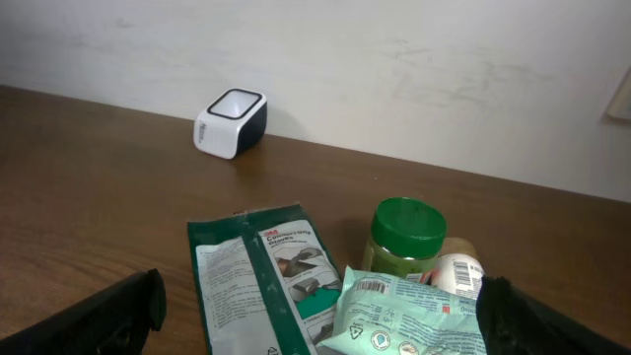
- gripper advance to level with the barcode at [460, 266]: 6.5 inches
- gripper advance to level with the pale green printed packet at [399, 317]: 3.9 inches
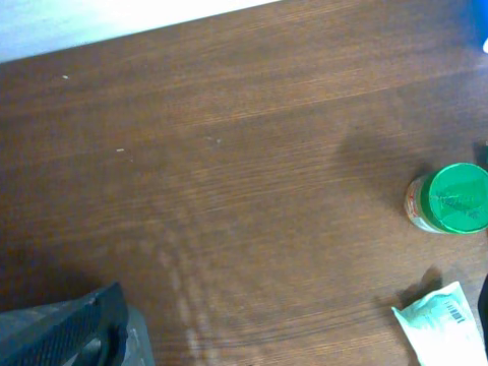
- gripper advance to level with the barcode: 7.1 inches
